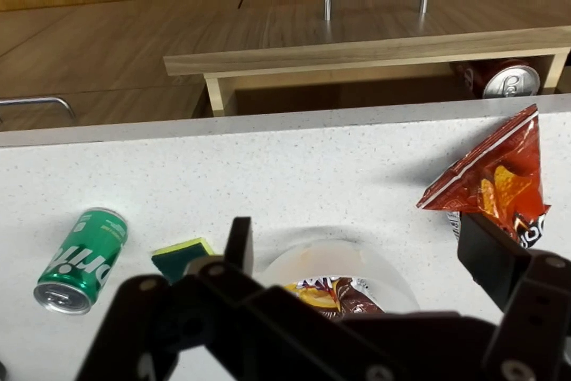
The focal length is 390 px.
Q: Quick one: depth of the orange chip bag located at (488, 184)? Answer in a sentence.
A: The picture puts the orange chip bag located at (488, 184) at a depth of 33.6 cm.
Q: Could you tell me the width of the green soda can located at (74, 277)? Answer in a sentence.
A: The physical width of the green soda can located at (74, 277) comes out to 5.6 cm.
